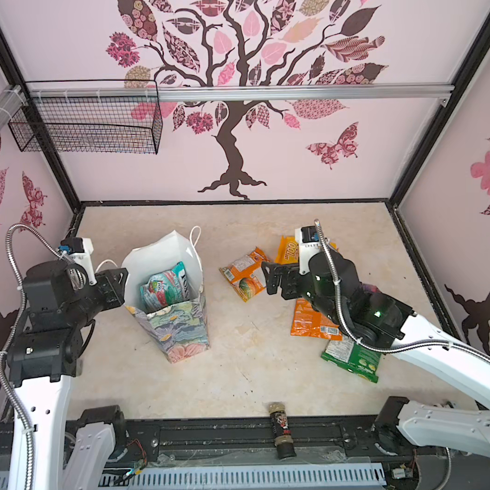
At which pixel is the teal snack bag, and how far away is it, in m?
(171, 288), 0.889 m
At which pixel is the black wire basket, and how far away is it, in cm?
(63, 114), 95.6 cm
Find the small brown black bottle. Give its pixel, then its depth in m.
(277, 410), 0.767 m
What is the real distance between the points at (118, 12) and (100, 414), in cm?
89.0
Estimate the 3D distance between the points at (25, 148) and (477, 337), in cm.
130.7
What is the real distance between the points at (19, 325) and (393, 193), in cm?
123.7
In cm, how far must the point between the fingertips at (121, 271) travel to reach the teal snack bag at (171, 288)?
20.9
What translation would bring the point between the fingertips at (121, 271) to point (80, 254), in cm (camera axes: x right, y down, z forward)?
-4.3, -4.2, -10.1
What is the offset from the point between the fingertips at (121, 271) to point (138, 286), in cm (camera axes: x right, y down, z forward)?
0.6, 5.2, 12.5
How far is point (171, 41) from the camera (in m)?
0.850
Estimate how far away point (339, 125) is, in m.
1.062
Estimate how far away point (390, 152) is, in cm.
115.6
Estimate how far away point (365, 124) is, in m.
1.072
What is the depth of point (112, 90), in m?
0.923
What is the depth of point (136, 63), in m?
0.892
